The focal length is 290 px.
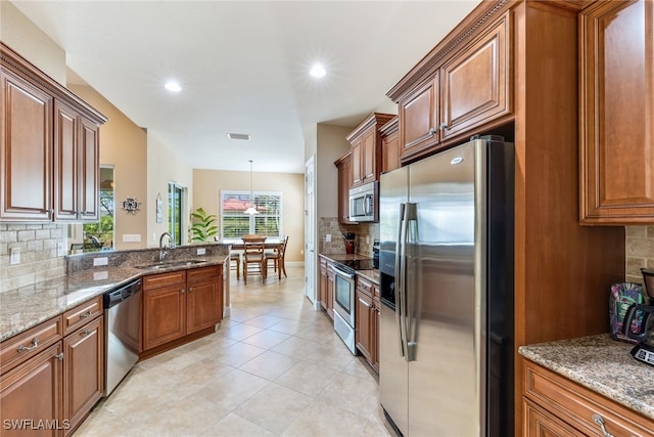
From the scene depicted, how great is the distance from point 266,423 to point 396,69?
323cm

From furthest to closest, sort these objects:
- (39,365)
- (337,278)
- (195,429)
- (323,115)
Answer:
(323,115) → (337,278) → (195,429) → (39,365)

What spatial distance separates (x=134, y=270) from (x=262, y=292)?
3.16 meters

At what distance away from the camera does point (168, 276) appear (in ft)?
10.0

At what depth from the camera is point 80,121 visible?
96.6 inches

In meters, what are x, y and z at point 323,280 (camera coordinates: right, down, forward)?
(-0.05, 0.93, 4.36)

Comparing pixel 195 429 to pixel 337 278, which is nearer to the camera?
pixel 195 429

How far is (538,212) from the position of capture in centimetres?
127

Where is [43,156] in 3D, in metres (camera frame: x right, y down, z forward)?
(-1.95, -0.43, 2.02)

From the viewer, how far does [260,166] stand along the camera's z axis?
27.2 feet

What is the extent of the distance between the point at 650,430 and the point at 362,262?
2685 millimetres

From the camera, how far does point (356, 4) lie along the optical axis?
2031mm

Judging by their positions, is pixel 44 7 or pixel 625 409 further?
pixel 44 7

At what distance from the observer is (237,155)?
6918 millimetres

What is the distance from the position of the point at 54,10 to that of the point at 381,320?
3238mm

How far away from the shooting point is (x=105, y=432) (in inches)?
75.4

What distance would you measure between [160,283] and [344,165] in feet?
9.24

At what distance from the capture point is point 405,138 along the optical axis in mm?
2189

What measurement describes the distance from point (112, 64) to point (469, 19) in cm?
317

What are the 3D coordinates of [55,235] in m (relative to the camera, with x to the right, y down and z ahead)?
(-2.32, 0.15, 2.50)

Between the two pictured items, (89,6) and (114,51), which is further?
(114,51)

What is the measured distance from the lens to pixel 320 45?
2.51m

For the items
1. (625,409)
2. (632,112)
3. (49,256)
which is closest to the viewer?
(625,409)
